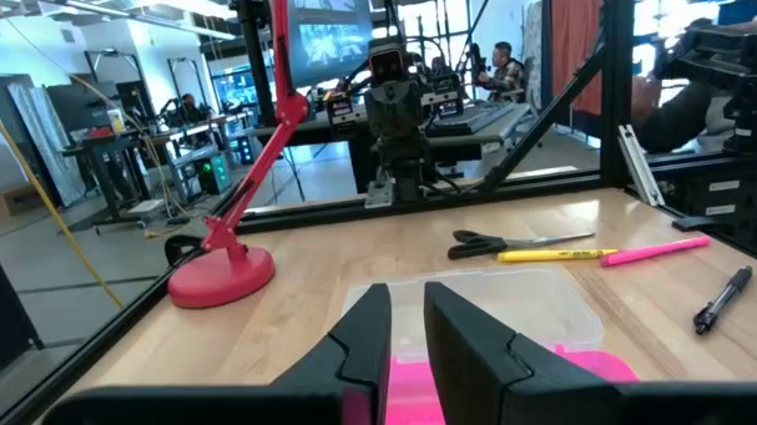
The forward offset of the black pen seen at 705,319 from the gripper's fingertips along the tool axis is 20.6 centimeters.
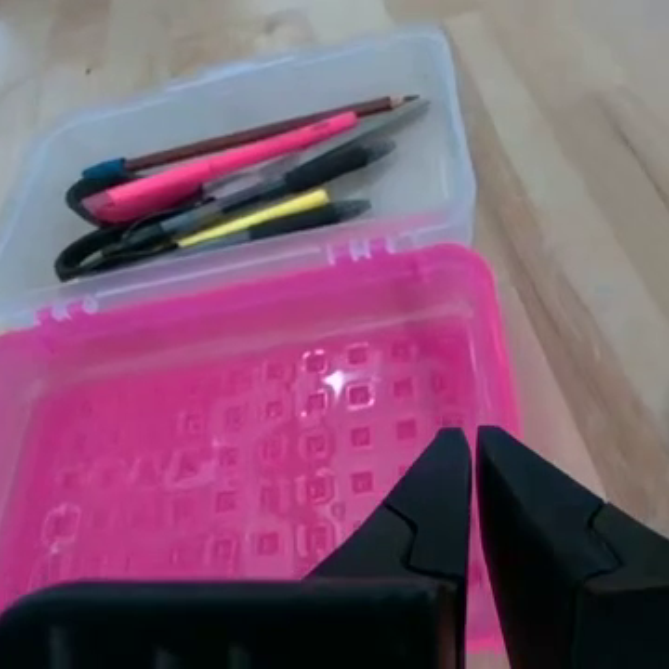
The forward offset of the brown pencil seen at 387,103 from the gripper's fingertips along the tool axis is 23.6 centimeters.
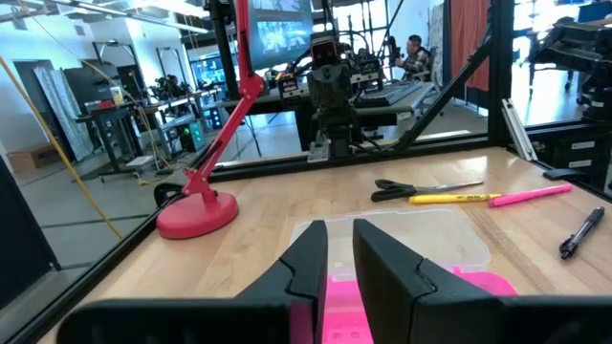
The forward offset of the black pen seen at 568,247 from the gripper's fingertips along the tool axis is 20.6 centimeters.
